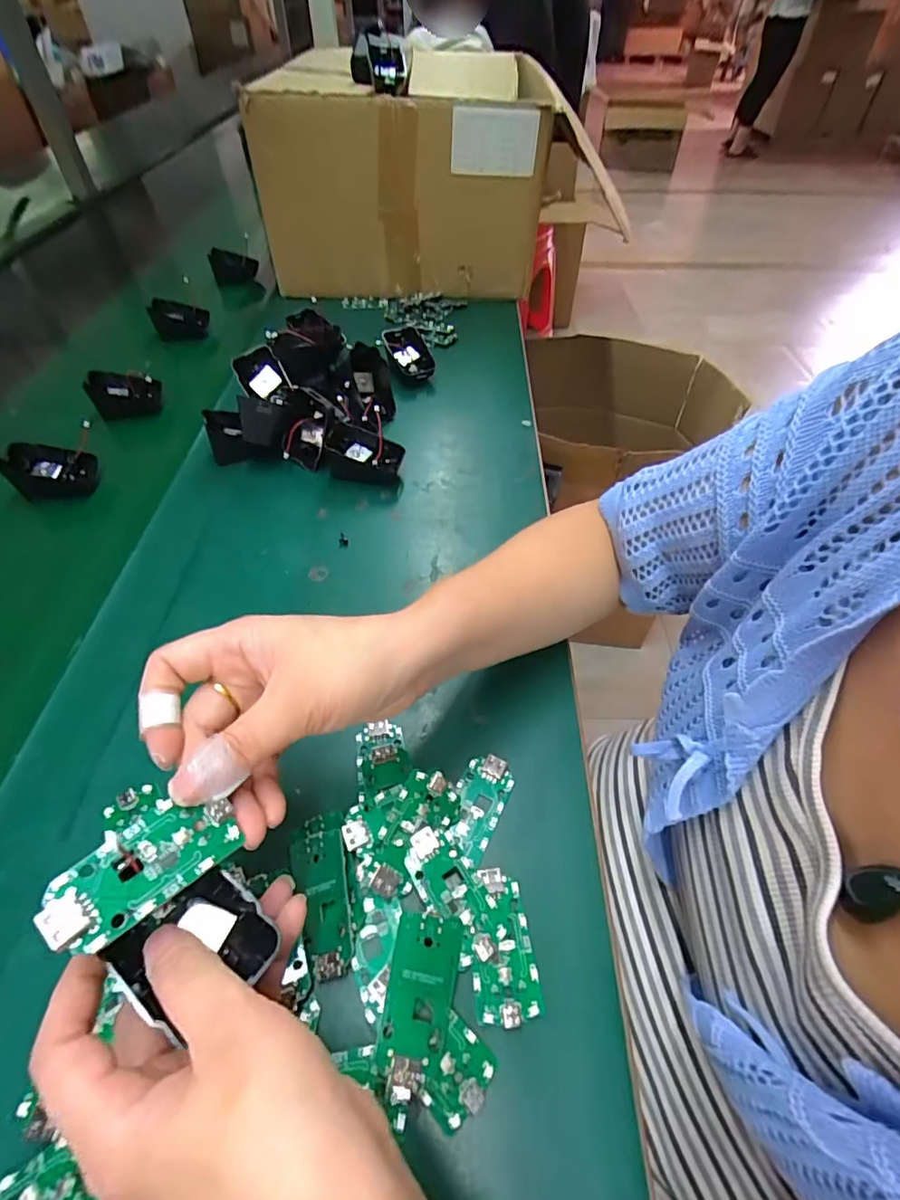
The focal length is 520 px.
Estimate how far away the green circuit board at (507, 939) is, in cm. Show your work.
Endpoints: (488, 868), (513, 1029)
Physical size ~ 8.0 cm
Apparent size = sqrt((513 - 488)**2 + (1029 - 868)**2) = 163 px
Depth = focal length * physical size / apparent size = 520 * 8.0 / 163 = 25.5 cm
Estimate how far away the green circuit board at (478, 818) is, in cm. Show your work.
Endpoints: (502, 759), (461, 855)
Physical size ~ 6.1 cm
Apparent size = sqrt((502 - 461)**2 + (855 - 759)**2) = 104 px
Depth = focal length * physical size / apparent size = 520 * 6.1 / 104 = 30.5 cm
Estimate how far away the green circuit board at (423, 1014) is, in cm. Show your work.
Endpoints: (421, 914), (388, 1095)
Physical size ~ 8.4 cm
Apparent size = sqrt((421 - 388)**2 + (1095 - 914)**2) = 184 px
Depth = focal length * physical size / apparent size = 520 * 8.4 / 184 = 23.7 cm
